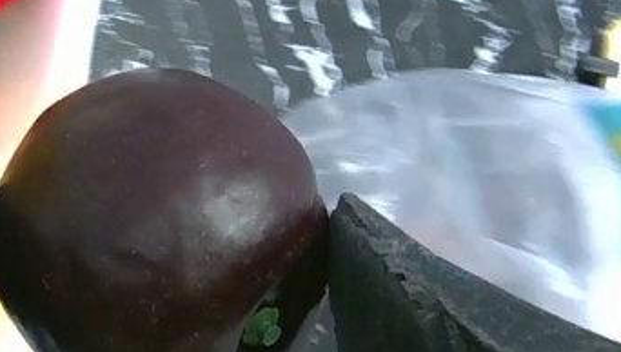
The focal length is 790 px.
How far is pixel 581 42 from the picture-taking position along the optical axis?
706 millimetres

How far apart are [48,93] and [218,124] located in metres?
0.155

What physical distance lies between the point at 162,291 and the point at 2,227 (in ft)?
0.105

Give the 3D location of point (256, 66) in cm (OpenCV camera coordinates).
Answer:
(-3.4, -6.9, 49.2)

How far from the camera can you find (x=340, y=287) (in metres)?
0.136

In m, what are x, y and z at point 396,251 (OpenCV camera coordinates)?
(0.011, 0.010, 0.113)

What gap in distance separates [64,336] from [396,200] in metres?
0.207

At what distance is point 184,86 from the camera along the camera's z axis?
0.130m

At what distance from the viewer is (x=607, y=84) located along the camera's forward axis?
2.199ft

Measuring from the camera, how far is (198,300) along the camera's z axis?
0.117 m

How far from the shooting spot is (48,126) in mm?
126

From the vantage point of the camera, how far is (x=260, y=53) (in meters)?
0.494

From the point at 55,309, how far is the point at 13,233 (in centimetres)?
1.4

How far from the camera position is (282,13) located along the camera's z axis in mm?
509

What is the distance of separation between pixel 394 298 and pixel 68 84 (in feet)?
0.623

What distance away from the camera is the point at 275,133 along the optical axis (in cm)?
13.2

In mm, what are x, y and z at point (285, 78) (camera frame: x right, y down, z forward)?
(-17, -63, 505)
